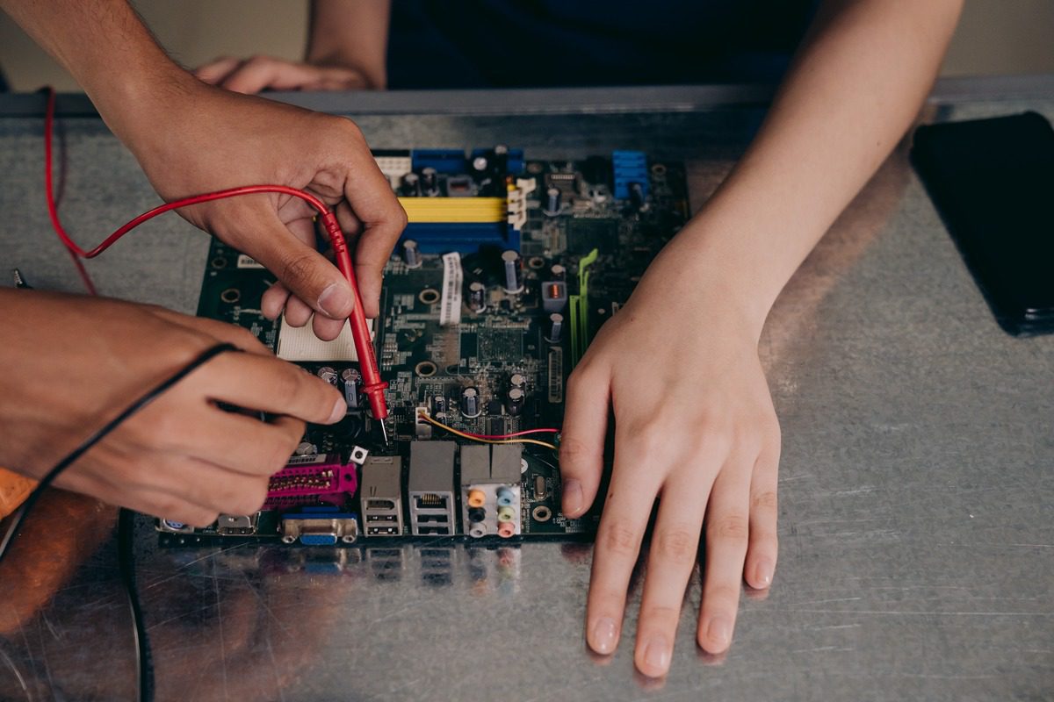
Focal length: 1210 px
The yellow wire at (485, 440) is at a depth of 0.532m.
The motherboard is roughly 0.239m across.
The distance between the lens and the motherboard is 0.563m.
